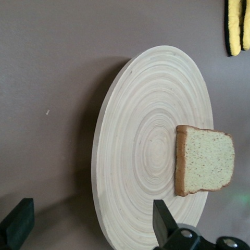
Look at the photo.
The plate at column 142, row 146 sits 28.4 cm from the camera.
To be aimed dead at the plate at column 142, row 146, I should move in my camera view up.
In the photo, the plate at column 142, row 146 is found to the right of the gripper.
